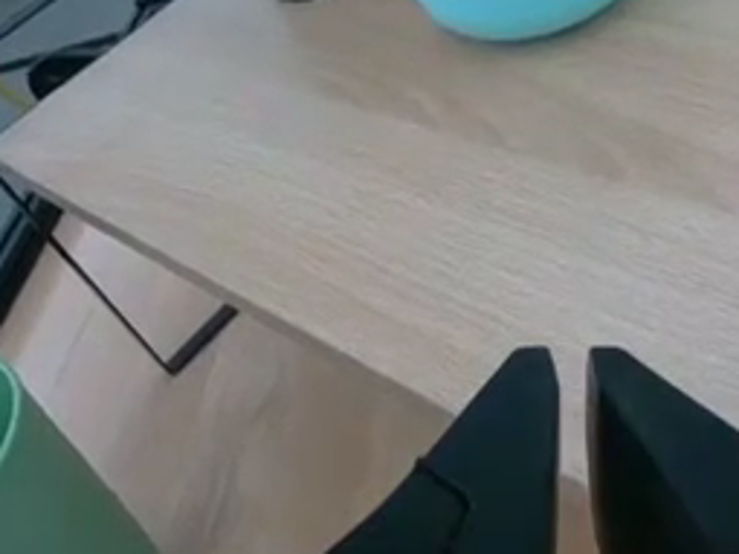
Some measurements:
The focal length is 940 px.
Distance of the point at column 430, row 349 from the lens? 0.224 meters
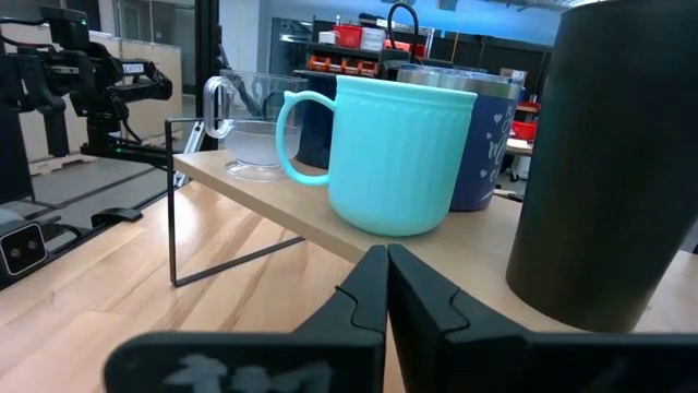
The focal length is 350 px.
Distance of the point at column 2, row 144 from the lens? 2.227 meters
